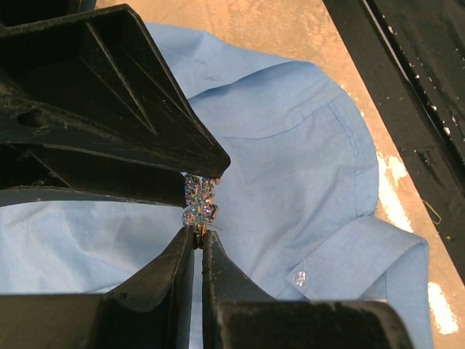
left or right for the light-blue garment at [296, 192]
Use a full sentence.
Relative to the end effector, the light-blue garment at [296, 192] falls on the right.
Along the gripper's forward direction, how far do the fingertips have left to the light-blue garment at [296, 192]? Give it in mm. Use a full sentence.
In the pointing direction, the distance still to close between the jaws and the light-blue garment at [296, 192] is 98 mm.
